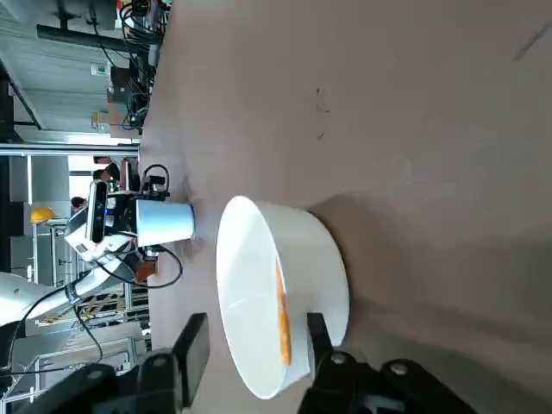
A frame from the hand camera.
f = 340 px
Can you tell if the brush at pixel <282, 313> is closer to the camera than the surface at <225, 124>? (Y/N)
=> Y
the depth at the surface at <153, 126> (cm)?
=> 103.0
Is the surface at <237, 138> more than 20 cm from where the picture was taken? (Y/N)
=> Y
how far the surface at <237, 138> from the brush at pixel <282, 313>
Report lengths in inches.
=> 8.9
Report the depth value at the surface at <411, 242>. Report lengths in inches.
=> 5.8
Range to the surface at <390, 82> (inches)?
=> 6.1
